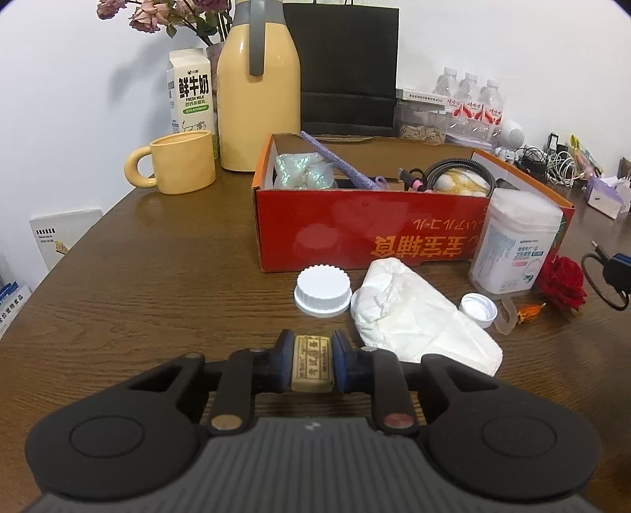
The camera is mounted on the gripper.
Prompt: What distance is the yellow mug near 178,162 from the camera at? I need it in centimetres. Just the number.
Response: 35.5

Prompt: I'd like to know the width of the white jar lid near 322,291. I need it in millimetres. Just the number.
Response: 38

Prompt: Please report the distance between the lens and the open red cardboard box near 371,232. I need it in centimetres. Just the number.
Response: 21.6

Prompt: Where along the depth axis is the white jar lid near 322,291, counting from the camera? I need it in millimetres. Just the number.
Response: 193

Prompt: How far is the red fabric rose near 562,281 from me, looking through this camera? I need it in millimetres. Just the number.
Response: 188

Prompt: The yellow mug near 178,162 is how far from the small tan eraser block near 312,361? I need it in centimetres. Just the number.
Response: 34.5

